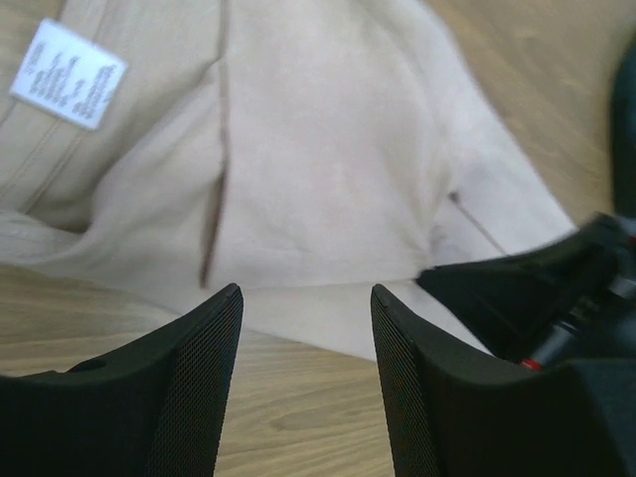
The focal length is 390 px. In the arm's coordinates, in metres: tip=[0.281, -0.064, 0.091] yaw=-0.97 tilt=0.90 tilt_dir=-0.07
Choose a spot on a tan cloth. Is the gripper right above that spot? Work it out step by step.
Tan cloth: at (283, 144)
Where the gripper would land: (216, 253)
Offset right in the picture ≈ 0.044 m
Offset up in the picture ≈ 0.059 m
Picture right, in the arm's axes = (cos(yaw), sin(yaw)) = (cos(-0.97), sin(-0.97)) = (0.565, -0.825)
Picture up, in the arm's axes = (-sin(yaw), cos(yaw)) = (0.825, 0.565)
Move = offset right * picture right + offset up * picture up = 0.044 * (0.565, -0.825) + 0.059 * (0.825, 0.565) = (0.074, -0.003) m
New position = tip + move = (0.281, -0.064) + (0.074, -0.003) = (0.355, -0.067) m
Distance to move = sqrt(0.074^2 + (-0.003)^2) = 0.074 m
Lined up (within 0.02 m)? 0.074 >= 0.02, so no
